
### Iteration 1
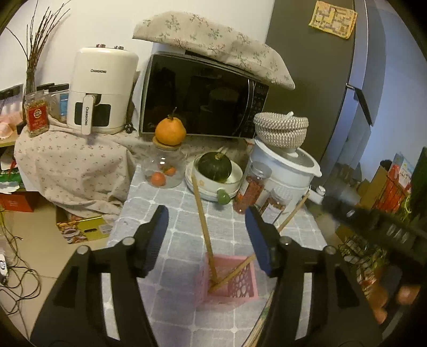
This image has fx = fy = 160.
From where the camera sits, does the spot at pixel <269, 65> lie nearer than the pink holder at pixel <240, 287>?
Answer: no
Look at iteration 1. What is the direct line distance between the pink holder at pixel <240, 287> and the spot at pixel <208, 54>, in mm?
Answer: 547 mm

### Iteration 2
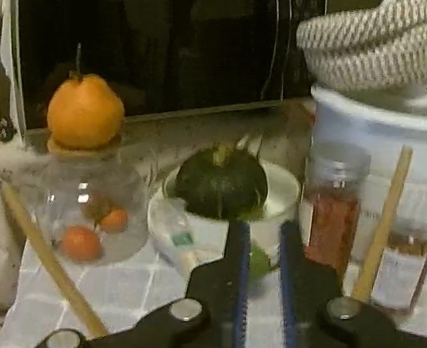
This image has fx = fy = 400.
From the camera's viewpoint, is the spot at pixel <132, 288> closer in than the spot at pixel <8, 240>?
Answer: yes
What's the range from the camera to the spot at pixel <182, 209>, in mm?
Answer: 390 mm
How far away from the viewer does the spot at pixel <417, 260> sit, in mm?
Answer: 292 mm
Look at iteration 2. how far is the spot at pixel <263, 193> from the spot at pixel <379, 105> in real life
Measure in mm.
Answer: 150 mm
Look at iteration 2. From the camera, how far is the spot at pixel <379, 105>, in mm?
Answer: 361 mm
